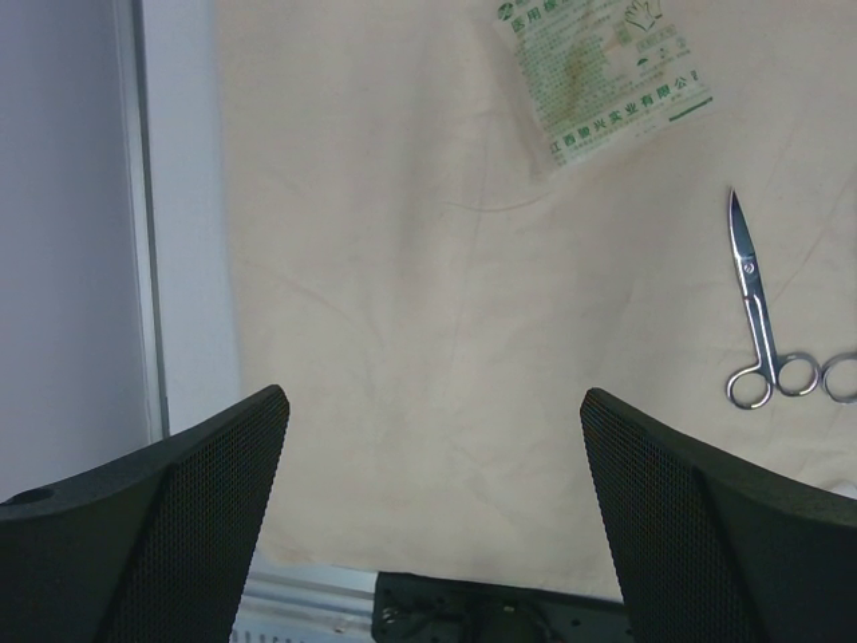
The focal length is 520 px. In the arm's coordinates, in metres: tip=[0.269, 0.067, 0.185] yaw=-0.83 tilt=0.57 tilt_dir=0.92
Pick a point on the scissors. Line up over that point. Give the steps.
Scissors: at (769, 365)
Going straight down, the gripper lands at: (469, 274)
Error right in the image ≈ 0.181 m
Error up in the image ≈ -0.050 m
Image right, in the arm's axes = (cos(yaw), sin(yaw)) = (cos(-0.83), sin(-0.83)) = (0.675, -0.738)
Image up, in the arm's axes = (-sin(yaw), cos(yaw)) = (0.738, 0.675)
Move = error right × image right + error up × image up = 0.181 × (0.675, -0.738) + (-0.050) × (0.738, 0.675) = (0.085, -0.167) m
New position = tip + move = (0.269, 0.067) + (0.085, -0.167) = (0.354, -0.100) m
Distance to move = √(0.085² + (-0.167)²) = 0.187 m
Lined up before the move (within 0.02 m)? 0.187 ≥ 0.02, so no
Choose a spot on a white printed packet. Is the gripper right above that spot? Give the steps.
White printed packet: at (608, 70)
Going straight down, the gripper lands at: (469, 274)
Error right in the image ≈ 0.064 m
Error up in the image ≈ 0.105 m
Image right, in the arm's axes = (cos(yaw), sin(yaw)) = (cos(-0.83), sin(-0.83)) = (0.675, -0.738)
Image up, in the arm's axes = (-sin(yaw), cos(yaw)) = (0.738, 0.675)
Move = error right × image right + error up × image up = 0.064 × (0.675, -0.738) + 0.105 × (0.738, 0.675) = (0.121, 0.024) m
New position = tip + move = (0.269, 0.067) + (0.121, 0.024) = (0.390, 0.091) m
Distance to move = √(0.121² + 0.024²) = 0.123 m
Lined up (within 0.02 m)? 0.123 ≥ 0.02, so no
